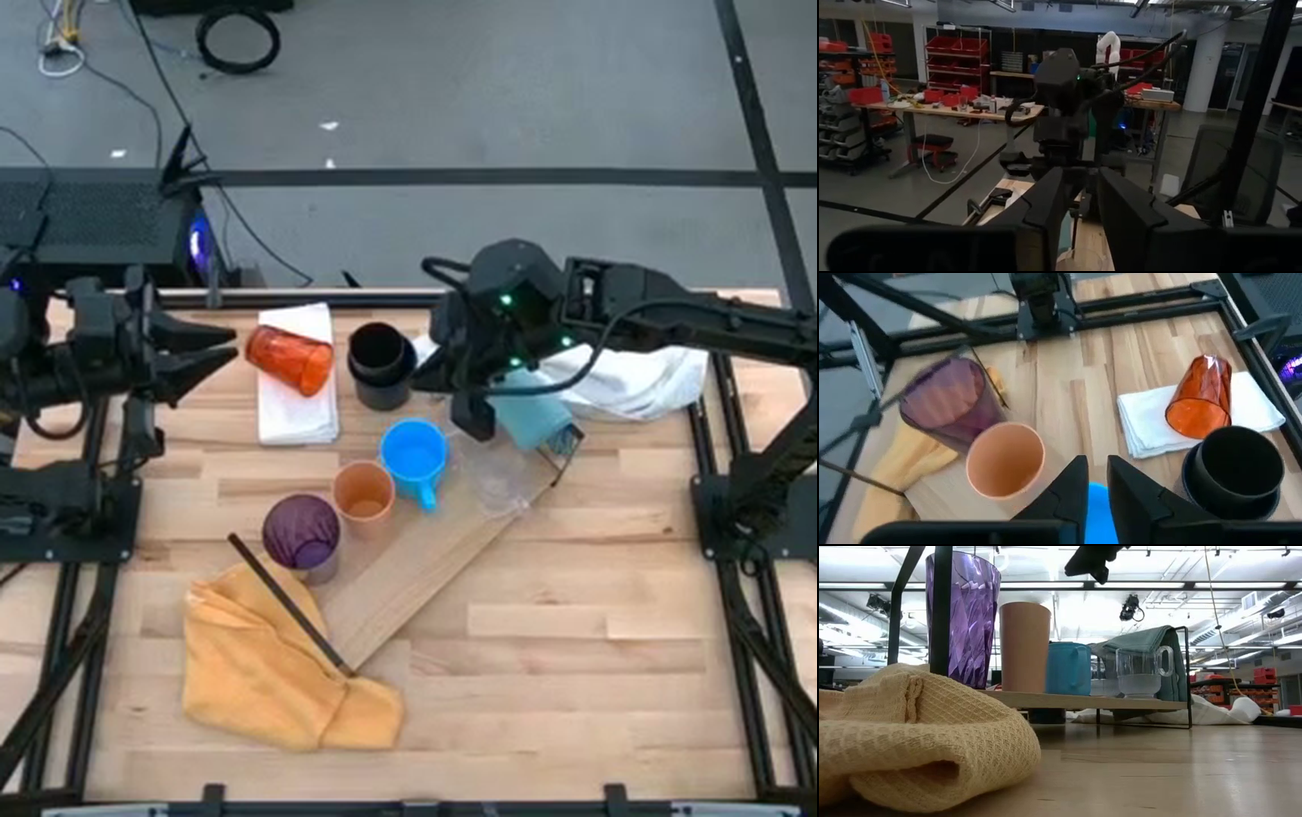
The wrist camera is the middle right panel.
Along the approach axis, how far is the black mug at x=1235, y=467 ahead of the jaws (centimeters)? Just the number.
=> 17.4
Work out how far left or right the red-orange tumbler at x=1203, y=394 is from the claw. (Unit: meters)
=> right 0.163
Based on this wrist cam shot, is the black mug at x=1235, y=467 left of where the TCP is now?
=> No
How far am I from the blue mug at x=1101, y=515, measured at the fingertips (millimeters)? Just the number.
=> 242
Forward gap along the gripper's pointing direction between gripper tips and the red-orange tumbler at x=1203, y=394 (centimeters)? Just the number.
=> 25.2
